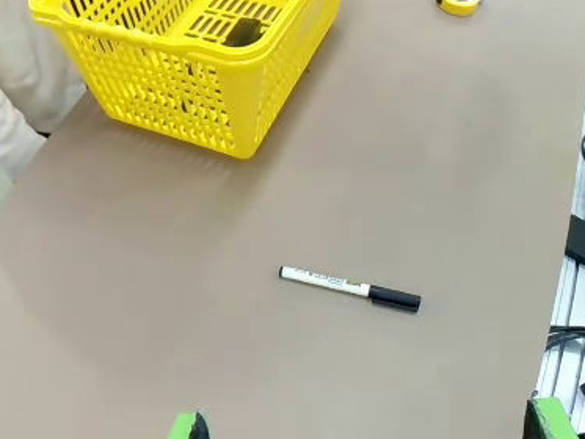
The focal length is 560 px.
1. Depth comparison between point (x=173, y=405) and point (x=87, y=229): which is farther? Tell me briefly.
Point (x=87, y=229), by depth.
2. In this picture, how far from the camera is point (x=483, y=292), in inches? A rough figure will do. Tell me briefly.
It's 21 inches away.
3. Tell me if point (x=99, y=422) is beyond 30 inches from the camera.
Nope
4. Quick one: depth of point (x=353, y=68), in inches? A rough figure will do. Tell me briefly.
It's 27 inches away.
5. Depth estimate for point (x=381, y=317), please. Measure in inches. A rough figure will do. Tell me briefly.
Point (x=381, y=317) sits about 20 inches away.
